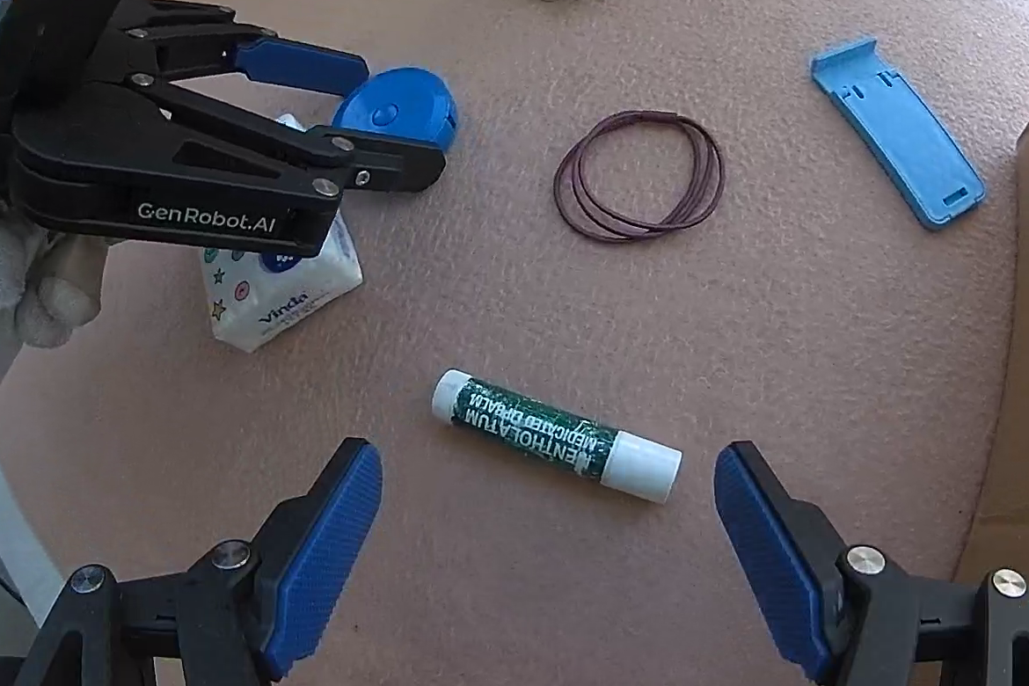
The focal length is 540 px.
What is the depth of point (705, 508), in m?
0.141
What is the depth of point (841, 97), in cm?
16.9
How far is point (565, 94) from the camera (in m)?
0.193
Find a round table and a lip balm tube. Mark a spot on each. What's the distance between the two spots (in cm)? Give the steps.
Round table: at (717, 572), depth ~ 13.4 cm
Lip balm tube: at (555, 434), depth ~ 14.1 cm
Difference in the image plane ~ 6.2 cm
Depth difference = 14.1 - 13.4 = 0.7 cm
Straight-line distance = sqrt(difference in the image plane**2 + depth difference**2) = sqrt(6.2**2 + 0.7**2) = 6.2 cm
